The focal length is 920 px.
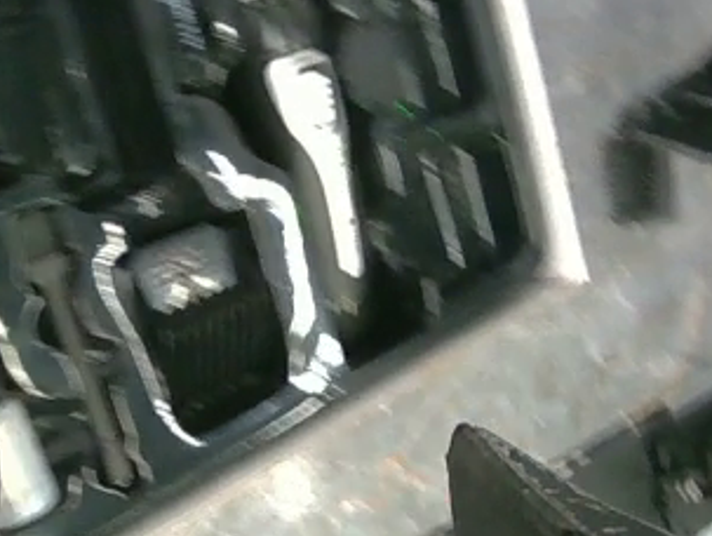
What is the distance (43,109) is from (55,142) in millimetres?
11

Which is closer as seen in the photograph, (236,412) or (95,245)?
(95,245)

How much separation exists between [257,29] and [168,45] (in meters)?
0.035

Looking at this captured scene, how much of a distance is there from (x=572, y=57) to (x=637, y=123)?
0.050m

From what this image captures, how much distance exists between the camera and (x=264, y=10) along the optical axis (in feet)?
0.980

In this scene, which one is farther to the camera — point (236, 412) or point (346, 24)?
point (346, 24)

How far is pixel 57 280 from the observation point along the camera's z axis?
9.58 inches

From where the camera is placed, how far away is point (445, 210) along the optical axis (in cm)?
34.7

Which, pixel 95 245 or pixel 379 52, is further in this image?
pixel 379 52

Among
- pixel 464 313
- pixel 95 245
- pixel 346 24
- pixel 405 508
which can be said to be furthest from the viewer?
pixel 405 508

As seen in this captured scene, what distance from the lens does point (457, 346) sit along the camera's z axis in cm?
34.4

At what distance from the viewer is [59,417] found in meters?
0.242

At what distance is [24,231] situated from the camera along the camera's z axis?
23.7cm

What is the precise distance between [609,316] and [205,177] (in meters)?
0.290

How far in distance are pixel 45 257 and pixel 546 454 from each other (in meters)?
0.300

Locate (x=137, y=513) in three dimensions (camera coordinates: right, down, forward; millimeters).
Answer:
(-62, 70, 253)

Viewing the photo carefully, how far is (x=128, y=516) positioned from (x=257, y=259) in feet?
0.295

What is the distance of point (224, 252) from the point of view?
28.6 cm

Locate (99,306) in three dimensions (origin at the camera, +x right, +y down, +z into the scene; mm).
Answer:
(-72, 11, 252)

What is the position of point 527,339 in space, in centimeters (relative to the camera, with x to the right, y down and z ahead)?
(8.1, 3.5, 45.7)

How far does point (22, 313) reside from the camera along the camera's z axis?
236 mm

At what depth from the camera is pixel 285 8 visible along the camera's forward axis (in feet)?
0.996

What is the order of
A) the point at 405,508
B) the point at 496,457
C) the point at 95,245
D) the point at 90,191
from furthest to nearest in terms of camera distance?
1. the point at 405,508
2. the point at 90,191
3. the point at 95,245
4. the point at 496,457
